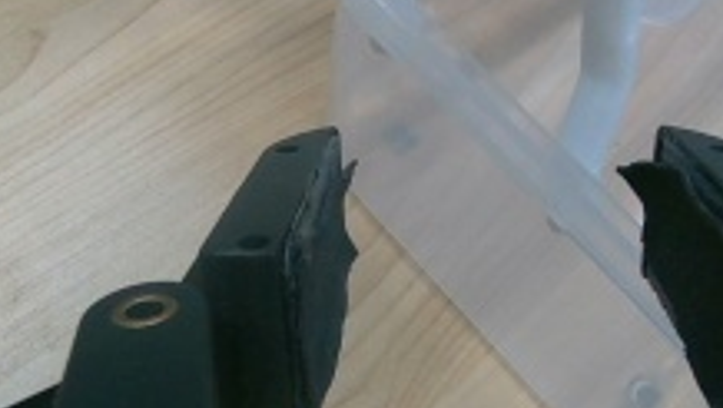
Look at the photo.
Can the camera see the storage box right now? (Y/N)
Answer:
Y
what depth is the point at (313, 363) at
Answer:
roughly 8.6cm
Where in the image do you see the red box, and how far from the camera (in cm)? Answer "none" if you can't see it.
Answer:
none
